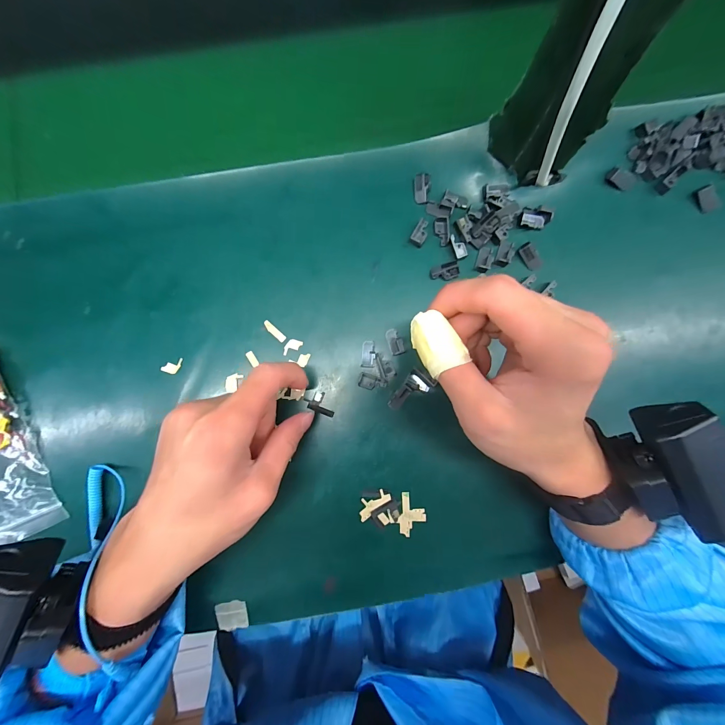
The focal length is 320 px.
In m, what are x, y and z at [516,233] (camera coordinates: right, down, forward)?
(0.128, -0.108, 0.267)

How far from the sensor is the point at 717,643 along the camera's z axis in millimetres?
194

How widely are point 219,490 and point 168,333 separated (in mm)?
154

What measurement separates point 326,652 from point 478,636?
159 millimetres

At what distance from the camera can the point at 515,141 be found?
24.1 cm

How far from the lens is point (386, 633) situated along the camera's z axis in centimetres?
33.0

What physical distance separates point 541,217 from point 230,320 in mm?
270

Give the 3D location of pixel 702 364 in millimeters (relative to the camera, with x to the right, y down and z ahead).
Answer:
(279, 2, 262)

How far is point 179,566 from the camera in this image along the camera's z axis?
168 mm

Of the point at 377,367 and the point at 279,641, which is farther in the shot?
the point at 279,641

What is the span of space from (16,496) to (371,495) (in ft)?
0.88

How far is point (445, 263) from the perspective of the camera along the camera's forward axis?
263 mm

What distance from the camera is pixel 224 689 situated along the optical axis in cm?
36.0

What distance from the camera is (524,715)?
0.23 meters

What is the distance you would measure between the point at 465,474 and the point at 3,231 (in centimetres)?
42.3

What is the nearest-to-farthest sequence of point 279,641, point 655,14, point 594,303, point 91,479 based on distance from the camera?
point 655,14, point 91,479, point 594,303, point 279,641

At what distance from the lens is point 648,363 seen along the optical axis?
0.868ft

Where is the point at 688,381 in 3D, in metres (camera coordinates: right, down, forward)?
(0.265, 0.016, 0.260)

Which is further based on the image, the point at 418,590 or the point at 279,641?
the point at 279,641

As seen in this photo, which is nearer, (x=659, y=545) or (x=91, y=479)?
(x=659, y=545)

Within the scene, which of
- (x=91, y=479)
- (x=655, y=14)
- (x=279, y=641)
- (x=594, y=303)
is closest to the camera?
(x=655, y=14)

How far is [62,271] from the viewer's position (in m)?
0.26

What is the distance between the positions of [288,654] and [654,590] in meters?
0.33
